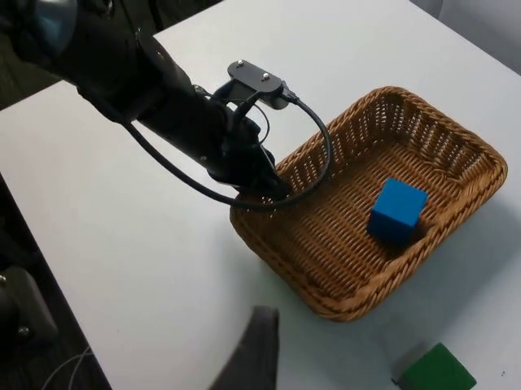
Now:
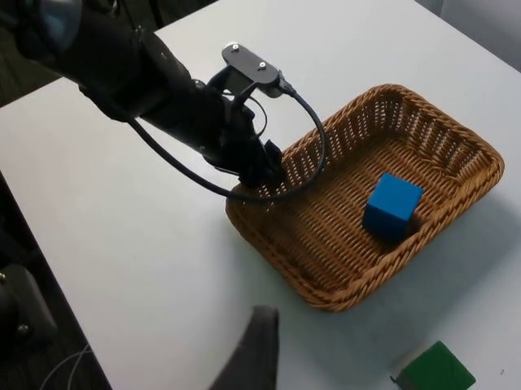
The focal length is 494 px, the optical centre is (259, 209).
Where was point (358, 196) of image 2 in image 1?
[362, 200]
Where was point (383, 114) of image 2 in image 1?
[384, 116]
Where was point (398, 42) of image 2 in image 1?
[398, 43]
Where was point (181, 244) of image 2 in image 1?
[185, 251]
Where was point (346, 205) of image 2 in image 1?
[350, 210]
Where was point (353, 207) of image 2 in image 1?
[357, 212]
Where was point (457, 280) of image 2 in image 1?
[461, 284]
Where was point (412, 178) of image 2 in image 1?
[414, 181]
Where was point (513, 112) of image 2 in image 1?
[514, 113]
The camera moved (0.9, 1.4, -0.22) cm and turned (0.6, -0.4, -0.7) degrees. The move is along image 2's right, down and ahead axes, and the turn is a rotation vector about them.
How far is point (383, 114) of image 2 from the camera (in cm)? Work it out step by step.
Match in image 1: (384, 116)
Lens distortion: small
Corrected for the turn = (384, 116) rotated by (-0.6, 0.4, 0.7) degrees = (389, 123)
Disparity in y = 123 - 114 = 9 px, too small to triangulate
Estimated depth ≈ 67.5 cm
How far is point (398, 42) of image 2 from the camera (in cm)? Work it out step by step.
Match in image 1: (398, 43)
Lens distortion: small
Corrected for the turn = (398, 43) rotated by (-0.6, 0.4, 0.7) degrees = (403, 50)
Disparity in y = 50 - 42 = 8 px, too small to triangulate
Estimated depth ≈ 79.8 cm
